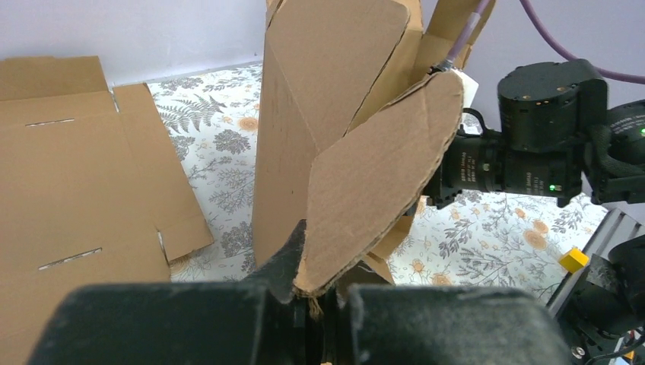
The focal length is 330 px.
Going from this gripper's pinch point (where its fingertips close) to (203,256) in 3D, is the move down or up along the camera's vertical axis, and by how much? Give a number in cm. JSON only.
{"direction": "down", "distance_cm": 6.8}

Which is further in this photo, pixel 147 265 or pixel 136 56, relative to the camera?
pixel 136 56

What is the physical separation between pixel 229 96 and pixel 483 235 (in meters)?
0.52

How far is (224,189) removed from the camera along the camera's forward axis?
0.48 m

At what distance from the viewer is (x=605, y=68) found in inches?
23.36

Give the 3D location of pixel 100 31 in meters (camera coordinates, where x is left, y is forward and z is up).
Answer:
(0.366, 0.529, 0.253)

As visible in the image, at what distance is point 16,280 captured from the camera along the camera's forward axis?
1.104 feet

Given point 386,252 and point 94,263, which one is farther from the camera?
point 386,252

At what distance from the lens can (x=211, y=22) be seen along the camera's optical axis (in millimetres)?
636

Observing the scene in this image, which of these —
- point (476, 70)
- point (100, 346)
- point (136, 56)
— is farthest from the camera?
point (476, 70)

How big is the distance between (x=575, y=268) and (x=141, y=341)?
0.64m

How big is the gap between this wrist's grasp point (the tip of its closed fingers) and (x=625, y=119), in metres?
0.29

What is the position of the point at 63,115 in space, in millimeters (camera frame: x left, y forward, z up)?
(405, 502, 109)

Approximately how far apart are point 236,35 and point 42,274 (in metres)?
0.55

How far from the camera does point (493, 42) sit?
71.9 cm

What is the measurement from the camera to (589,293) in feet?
1.45

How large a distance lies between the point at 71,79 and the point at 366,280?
0.64m

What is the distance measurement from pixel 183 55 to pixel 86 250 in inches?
17.03

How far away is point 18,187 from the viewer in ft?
1.33

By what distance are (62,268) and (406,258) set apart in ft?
1.37

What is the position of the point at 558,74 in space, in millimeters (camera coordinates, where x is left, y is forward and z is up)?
(-183, 252, 87)

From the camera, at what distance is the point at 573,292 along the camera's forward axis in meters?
0.47

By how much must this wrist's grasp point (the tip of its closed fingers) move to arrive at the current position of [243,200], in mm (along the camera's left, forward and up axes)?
(115, 322, -2)

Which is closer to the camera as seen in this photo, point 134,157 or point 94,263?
point 94,263

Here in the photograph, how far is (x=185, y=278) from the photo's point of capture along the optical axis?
1.242 ft

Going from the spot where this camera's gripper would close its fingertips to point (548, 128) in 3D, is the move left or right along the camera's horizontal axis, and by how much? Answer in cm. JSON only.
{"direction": "right", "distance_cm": 17.9}

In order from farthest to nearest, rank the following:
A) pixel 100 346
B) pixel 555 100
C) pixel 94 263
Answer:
pixel 94 263, pixel 555 100, pixel 100 346
